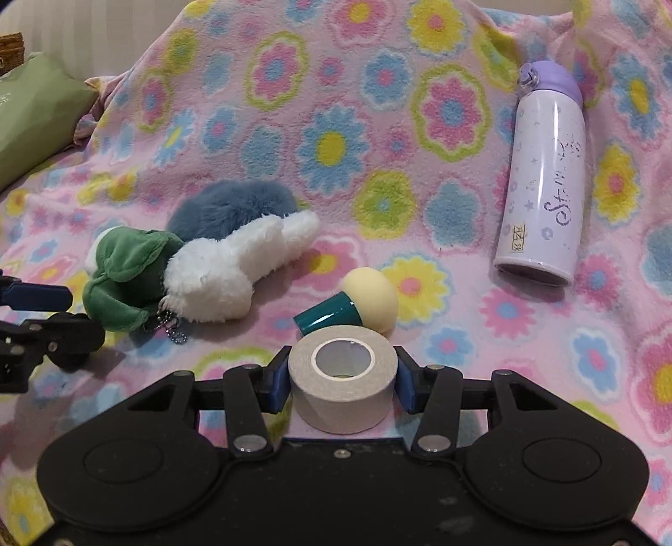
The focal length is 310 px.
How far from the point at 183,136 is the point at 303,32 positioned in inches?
6.47

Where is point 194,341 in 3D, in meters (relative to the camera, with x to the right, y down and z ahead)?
(-0.090, 0.038, 0.170)

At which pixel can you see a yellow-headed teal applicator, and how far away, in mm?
(352, 307), 162 mm

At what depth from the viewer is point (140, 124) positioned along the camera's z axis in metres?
0.300

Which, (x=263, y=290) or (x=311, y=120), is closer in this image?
(x=263, y=290)

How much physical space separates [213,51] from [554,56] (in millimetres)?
351

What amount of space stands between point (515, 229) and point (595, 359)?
10.1cm

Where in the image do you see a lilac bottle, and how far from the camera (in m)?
(542, 184), 0.177 m

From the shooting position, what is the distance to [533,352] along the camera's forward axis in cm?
15.5

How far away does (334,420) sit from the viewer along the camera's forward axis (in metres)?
0.107

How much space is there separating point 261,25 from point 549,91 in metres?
0.271

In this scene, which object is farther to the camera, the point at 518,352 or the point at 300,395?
the point at 518,352

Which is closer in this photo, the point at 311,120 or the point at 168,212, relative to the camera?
the point at 311,120

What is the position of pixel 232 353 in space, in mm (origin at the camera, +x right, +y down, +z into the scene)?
(-62, 42, 164)

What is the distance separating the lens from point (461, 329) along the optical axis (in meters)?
0.176

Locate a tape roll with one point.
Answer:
(342, 378)

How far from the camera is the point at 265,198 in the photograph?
0.203 meters

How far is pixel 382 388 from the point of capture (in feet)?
0.341

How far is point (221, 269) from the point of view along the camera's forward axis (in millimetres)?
154

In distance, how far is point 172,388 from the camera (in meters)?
0.078
